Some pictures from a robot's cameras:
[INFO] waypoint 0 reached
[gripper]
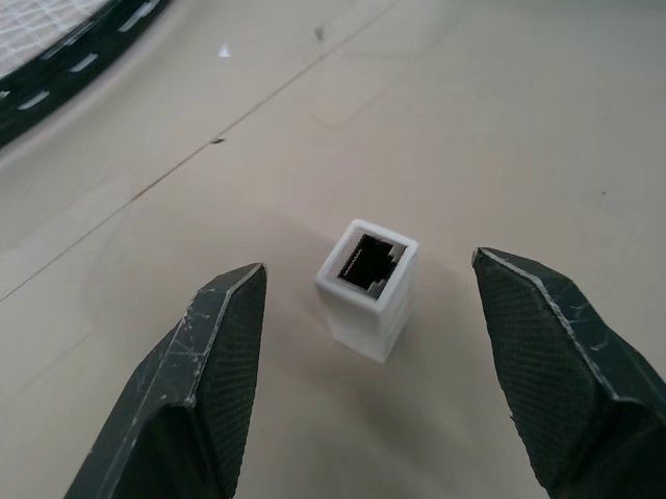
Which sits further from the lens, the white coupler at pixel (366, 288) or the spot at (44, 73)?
the spot at (44, 73)
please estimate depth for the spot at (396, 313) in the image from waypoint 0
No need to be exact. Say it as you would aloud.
four inches
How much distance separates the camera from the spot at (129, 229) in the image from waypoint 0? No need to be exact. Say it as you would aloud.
six inches
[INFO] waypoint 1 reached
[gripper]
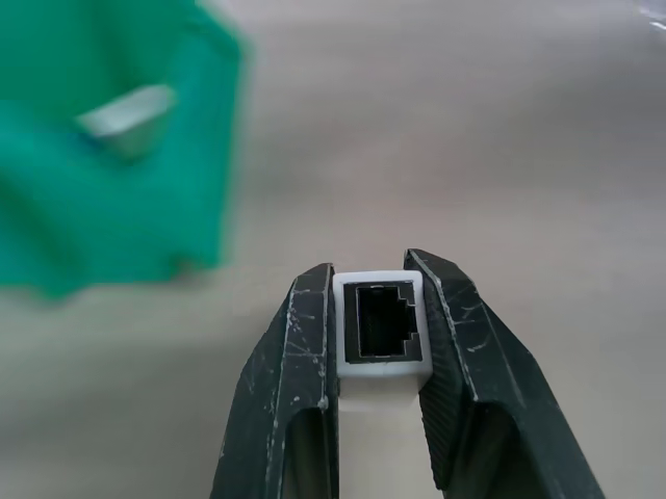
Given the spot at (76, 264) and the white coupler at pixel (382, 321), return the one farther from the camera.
the spot at (76, 264)
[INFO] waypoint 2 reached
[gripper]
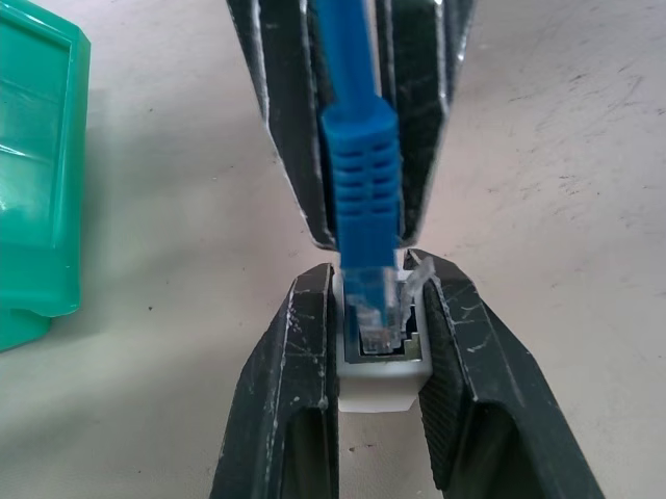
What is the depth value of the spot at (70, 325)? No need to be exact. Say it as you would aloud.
five inches
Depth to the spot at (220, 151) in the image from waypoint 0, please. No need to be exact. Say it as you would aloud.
seven inches
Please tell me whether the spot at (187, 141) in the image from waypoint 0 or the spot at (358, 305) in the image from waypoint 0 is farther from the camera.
the spot at (187, 141) in the image from waypoint 0
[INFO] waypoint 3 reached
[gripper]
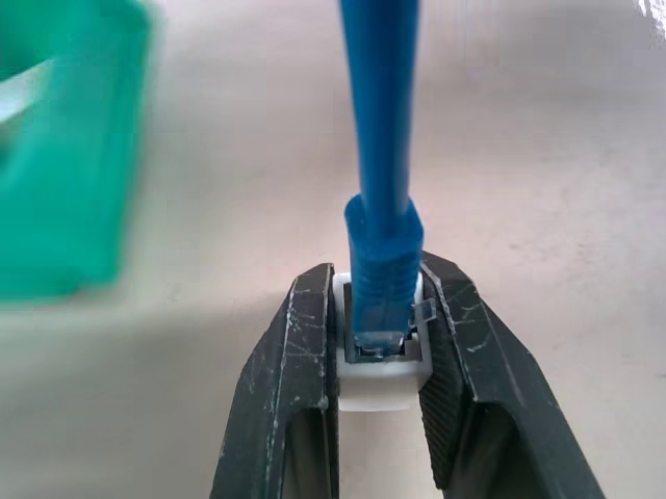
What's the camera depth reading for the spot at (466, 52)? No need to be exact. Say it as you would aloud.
seven inches
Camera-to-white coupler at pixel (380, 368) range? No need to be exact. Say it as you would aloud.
three inches
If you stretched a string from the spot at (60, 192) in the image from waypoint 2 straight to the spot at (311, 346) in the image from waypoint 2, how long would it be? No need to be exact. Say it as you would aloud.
four inches
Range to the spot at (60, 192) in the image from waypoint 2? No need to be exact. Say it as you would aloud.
five inches
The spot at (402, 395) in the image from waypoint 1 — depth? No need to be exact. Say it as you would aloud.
three inches
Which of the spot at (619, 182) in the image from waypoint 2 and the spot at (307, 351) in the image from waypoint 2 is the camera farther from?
the spot at (619, 182) in the image from waypoint 2
